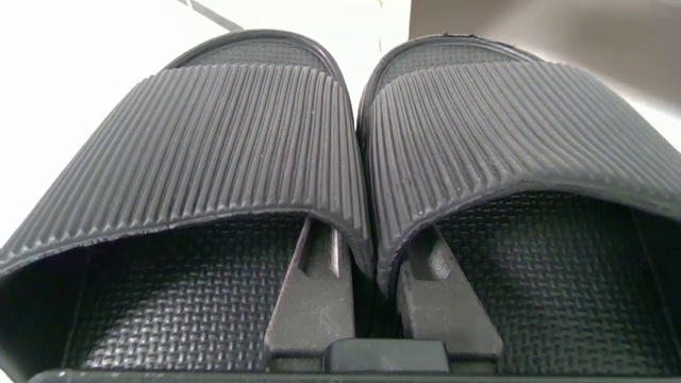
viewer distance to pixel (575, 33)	0.483 m
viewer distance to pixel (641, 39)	0.448 m
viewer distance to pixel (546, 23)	0.499 m
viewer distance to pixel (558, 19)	0.495 m
